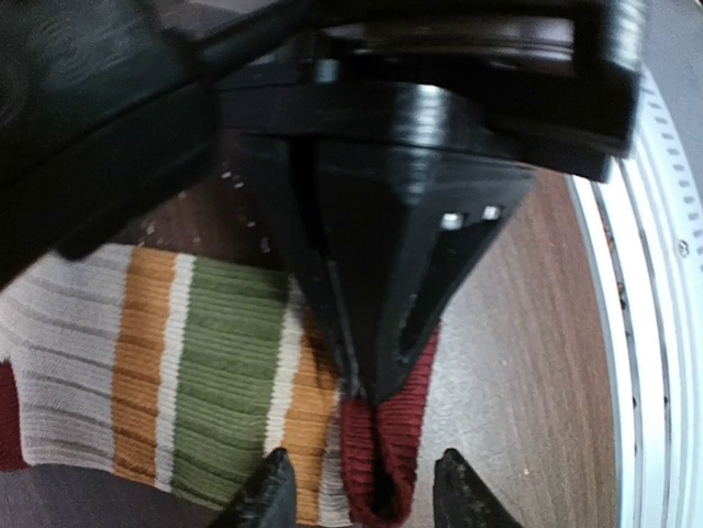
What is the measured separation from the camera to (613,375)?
0.144 metres

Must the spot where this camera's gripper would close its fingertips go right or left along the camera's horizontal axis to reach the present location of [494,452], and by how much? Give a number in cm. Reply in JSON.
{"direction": "right", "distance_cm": 5.2}

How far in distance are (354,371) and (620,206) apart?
15.9 cm

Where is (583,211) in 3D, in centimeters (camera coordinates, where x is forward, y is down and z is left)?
(15.2, -3.0, -10.5)

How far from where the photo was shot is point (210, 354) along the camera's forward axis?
0.361 ft

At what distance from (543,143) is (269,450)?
0.118 meters

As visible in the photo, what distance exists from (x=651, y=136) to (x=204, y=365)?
0.867ft

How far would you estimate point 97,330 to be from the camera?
10.5 centimetres

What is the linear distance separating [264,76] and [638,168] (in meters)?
0.205

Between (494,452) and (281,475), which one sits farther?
(494,452)

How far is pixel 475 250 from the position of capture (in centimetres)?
9.5

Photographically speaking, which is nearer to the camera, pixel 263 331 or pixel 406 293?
pixel 406 293

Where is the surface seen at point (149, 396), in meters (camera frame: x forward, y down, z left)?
(0.105, 0.040, 0.070)

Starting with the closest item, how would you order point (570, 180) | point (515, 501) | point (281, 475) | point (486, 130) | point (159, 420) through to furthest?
point (486, 130) < point (281, 475) < point (159, 420) < point (515, 501) < point (570, 180)

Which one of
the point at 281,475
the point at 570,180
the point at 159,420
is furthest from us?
the point at 570,180

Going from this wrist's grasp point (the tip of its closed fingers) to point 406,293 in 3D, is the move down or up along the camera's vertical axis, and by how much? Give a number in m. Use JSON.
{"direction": "up", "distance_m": 0.049}

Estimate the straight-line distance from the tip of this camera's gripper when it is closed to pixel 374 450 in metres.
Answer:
0.015

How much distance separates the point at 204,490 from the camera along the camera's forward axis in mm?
104

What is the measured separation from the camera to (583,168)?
0.071m

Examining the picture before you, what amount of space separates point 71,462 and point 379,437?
115 millimetres

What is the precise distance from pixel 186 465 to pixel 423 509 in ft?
0.287

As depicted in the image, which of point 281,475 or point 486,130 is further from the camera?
point 281,475

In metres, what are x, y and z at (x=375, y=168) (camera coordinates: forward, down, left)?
(0.051, -0.015, -0.002)

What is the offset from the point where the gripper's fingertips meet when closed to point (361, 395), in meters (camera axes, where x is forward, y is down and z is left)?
(0.017, -0.016, 0.001)

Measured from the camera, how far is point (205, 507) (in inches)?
4.14

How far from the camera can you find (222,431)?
0.350 ft

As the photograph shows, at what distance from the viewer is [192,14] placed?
126 mm
